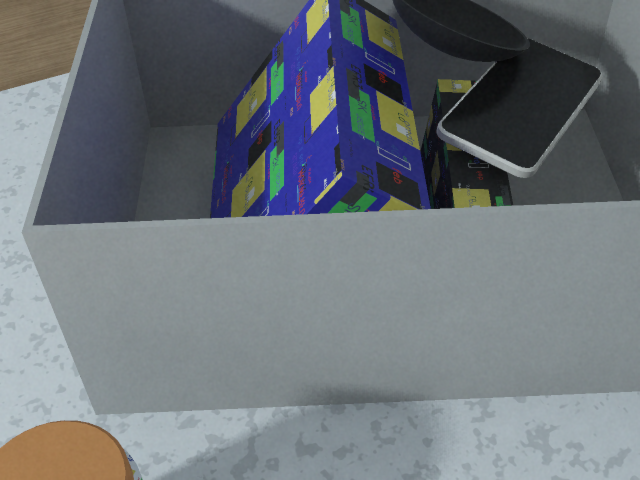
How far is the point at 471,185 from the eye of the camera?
52.9 centimetres

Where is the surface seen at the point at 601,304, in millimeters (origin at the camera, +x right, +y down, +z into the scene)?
(162, 37, 475)

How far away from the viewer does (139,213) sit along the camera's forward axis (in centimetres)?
66.5

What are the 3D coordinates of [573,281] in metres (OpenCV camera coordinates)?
(0.141, 0.023, 0.459)

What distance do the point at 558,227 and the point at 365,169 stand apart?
10.9 cm

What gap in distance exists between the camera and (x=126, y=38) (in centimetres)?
65.8

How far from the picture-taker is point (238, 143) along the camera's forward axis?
0.616 metres

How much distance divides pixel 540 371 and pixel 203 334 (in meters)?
0.212

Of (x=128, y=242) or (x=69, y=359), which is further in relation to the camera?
(x=69, y=359)

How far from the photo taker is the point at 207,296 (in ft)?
1.501

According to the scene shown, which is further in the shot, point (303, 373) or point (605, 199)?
point (605, 199)

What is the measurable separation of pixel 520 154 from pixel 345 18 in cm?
15.4

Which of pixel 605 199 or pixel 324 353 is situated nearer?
pixel 324 353

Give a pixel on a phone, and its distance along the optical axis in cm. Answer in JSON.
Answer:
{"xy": [520, 108], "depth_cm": 55.5}

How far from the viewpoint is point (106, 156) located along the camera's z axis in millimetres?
578

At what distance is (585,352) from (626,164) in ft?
0.684

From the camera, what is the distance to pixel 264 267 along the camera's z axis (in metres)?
0.442

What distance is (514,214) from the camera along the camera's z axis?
420 mm
